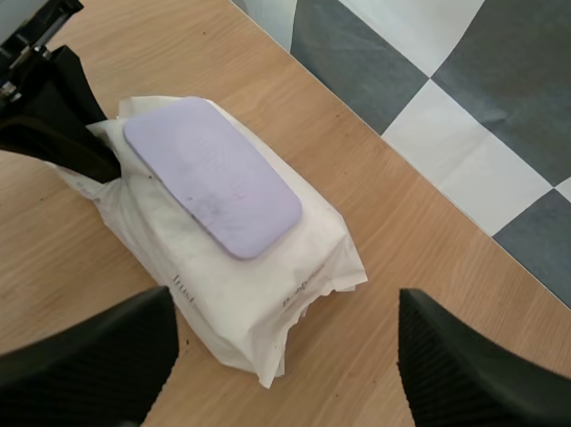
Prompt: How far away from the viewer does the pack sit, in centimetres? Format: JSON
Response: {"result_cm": 23.6}

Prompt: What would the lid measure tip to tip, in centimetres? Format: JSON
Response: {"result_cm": 11.6}

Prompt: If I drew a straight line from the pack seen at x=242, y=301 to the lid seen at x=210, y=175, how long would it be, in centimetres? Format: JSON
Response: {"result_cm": 8.0}

